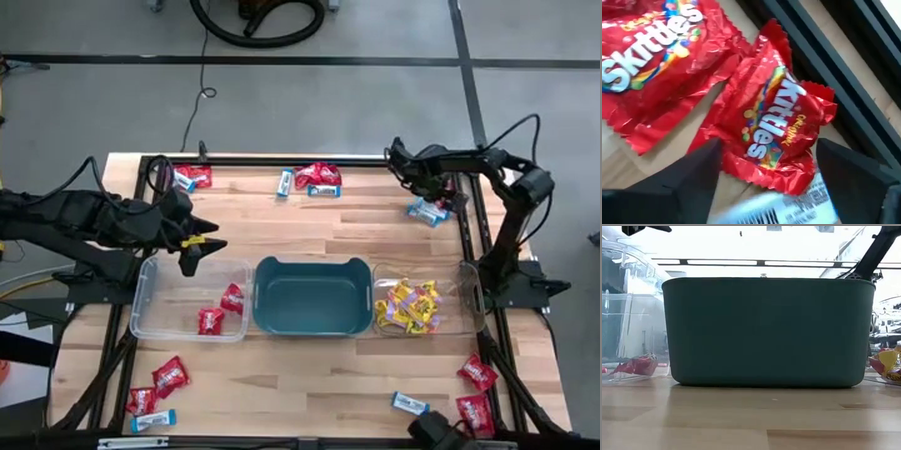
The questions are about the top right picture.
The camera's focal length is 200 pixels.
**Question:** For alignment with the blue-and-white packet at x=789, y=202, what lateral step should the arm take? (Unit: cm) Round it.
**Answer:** Right by 1cm.

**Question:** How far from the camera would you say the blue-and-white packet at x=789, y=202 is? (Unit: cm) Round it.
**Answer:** Approximately 11cm.

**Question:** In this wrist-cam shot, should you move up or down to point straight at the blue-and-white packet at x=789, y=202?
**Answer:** Down.

